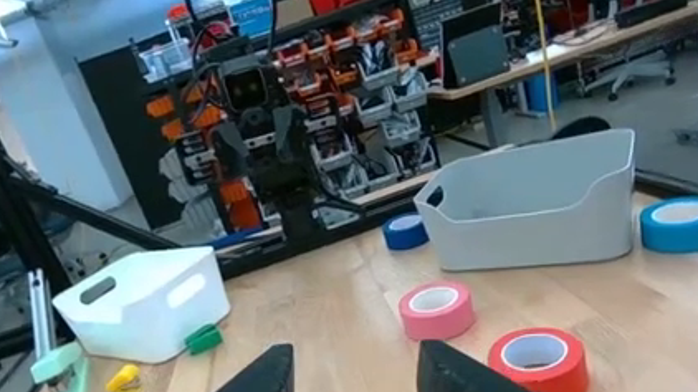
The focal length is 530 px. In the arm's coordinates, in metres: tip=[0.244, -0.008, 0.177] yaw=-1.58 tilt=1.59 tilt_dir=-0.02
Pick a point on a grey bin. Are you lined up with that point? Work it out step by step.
Grey bin: pixel (566, 215)
Where the gripper would land if lowered straight down: below the picture
Error right in the picture ~ 0.186 m
Error up in the picture ~ 0.355 m
Picture right, in the arm's axes = (cos(yaw), sin(yaw)) = (cos(-1.58), sin(-1.58)) = (-0.009, -1.000)
Picture up, in the arm's axes = (-sin(yaw), cos(yaw)) = (1.000, -0.009)
Move = error right * picture right + error up * picture up = 0.186 * (-0.009, -1.000) + 0.355 * (1.000, -0.009) = (0.353, -0.189) m
Goal = tip + move = (0.244, -0.008) + (0.353, -0.189) = (0.597, -0.197) m
Length of the move = sqrt(0.353**2 + (-0.189)**2) = 0.400 m
Lined up (within 0.02 m)? 0.400 >= 0.02, so no
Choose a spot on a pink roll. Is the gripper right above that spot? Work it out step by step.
Pink roll: pixel (437, 311)
Where the gripper would land if lowered straight down: below the picture
Error right in the picture ~ 0.051 m
Error up in the picture ~ 0.310 m
Picture right, in the arm's axes = (cos(yaw), sin(yaw)) = (cos(-1.58), sin(-1.58)) = (-0.009, -1.000)
Picture up, in the arm's axes = (-sin(yaw), cos(yaw)) = (1.000, -0.009)
Move = error right * picture right + error up * picture up = 0.051 * (-0.009, -1.000) + 0.310 * (1.000, -0.009) = (0.310, -0.054) m
Goal = tip + move = (0.244, -0.008) + (0.310, -0.054) = (0.554, -0.062) m
Length of the move = sqrt(0.310**2 + (-0.054)**2) = 0.315 m
Lined up (within 0.02 m)? 0.315 >= 0.02, so no
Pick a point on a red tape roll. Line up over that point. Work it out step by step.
Red tape roll: pixel (536, 356)
Where the gripper would land if lowered straight down: below the picture
Error right in the picture ~ 0.095 m
Error up in the picture ~ 0.219 m
Picture right, in the arm's axes = (cos(yaw), sin(yaw)) = (cos(-1.58), sin(-1.58)) = (-0.009, -1.000)
Picture up, in the arm's axes = (-sin(yaw), cos(yaw)) = (1.000, -0.009)
Move = error right * picture right + error up * picture up = 0.095 * (-0.009, -1.000) + 0.219 * (1.000, -0.009) = (0.218, -0.097) m
Goal = tip + move = (0.244, -0.008) + (0.218, -0.097) = (0.462, -0.105) m
Length of the move = sqrt(0.218**2 + (-0.097)**2) = 0.239 m
Lined up before the move (within 0.02 m)? 0.239 >= 0.02, so no
